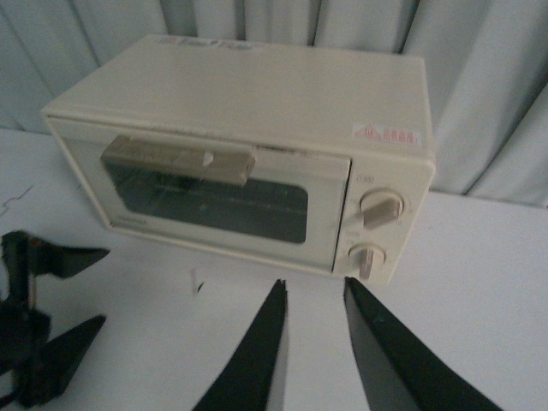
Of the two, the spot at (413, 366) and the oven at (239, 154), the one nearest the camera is the spot at (413, 366).
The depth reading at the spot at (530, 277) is 0.419 m.
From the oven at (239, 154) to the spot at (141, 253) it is 0.241 m.
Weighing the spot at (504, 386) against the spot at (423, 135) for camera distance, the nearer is the spot at (423, 135).
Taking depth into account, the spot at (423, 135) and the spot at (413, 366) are 0.249 m apart.
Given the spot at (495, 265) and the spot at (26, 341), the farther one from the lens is the spot at (495, 265).
